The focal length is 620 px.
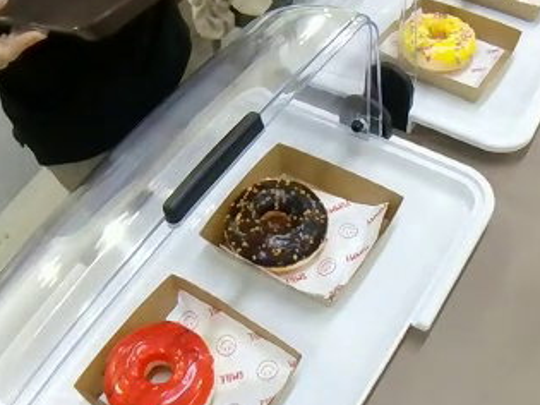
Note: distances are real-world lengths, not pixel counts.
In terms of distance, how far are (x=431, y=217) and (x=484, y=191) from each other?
60 mm

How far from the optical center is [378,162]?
25.93 inches

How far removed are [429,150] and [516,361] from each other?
267 millimetres

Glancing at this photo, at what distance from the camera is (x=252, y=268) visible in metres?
0.547

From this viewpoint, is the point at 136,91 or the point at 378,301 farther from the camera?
the point at 136,91

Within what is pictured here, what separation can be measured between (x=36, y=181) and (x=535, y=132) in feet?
4.951

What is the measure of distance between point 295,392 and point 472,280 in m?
0.216

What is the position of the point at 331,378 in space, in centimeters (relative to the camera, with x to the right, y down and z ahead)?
(5.0, 14.4, 49.6)

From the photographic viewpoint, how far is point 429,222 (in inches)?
23.72

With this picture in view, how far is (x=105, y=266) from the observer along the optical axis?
1.798ft

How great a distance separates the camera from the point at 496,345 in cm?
53.6

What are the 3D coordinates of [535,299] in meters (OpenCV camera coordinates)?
(0.264, 0.092, 0.574)

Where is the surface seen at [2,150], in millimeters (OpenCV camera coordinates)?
(-895, -195, 1961)

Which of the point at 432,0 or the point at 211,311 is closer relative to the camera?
the point at 211,311

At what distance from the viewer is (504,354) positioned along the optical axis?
531 mm

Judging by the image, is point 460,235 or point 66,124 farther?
point 66,124

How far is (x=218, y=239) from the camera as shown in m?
0.570

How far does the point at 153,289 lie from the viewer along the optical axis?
54.7 cm

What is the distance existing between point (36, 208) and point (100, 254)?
129.4cm

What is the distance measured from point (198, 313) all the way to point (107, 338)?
83 mm

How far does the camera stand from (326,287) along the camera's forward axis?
554 mm
